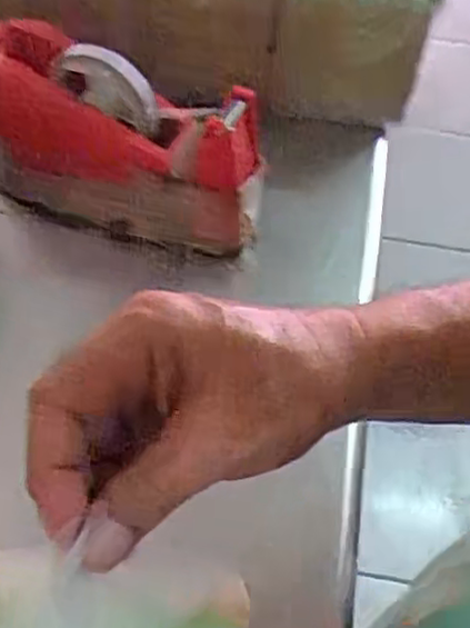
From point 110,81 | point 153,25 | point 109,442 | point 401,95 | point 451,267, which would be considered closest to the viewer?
point 109,442

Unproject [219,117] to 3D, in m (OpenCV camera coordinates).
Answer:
(-0.010, -0.123, 0.499)

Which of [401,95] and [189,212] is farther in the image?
[401,95]

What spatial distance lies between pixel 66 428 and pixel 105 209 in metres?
0.34

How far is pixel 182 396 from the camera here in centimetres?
26.2

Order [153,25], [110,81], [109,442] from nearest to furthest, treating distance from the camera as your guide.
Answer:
[109,442] → [110,81] → [153,25]

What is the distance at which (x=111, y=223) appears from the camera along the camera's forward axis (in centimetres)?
57.1

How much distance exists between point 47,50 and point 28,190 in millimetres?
101

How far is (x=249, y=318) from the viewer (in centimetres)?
27.4

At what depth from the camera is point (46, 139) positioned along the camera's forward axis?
55.2cm

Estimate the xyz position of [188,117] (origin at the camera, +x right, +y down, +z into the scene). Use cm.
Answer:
(-3.1, -12.8, 51.9)

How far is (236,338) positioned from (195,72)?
0.44 meters

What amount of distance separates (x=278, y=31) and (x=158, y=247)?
0.645 feet

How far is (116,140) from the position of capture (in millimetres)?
534

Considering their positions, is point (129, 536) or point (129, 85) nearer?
point (129, 536)

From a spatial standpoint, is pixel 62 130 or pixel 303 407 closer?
pixel 303 407

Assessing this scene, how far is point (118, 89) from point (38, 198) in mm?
111

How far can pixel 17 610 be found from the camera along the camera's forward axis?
297 mm

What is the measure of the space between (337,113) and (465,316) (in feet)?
1.50

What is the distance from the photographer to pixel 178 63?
64.9 centimetres

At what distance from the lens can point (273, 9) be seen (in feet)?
1.96

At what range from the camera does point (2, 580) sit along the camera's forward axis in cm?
30.6

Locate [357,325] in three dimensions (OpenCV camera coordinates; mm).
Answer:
(45, 4, 290)
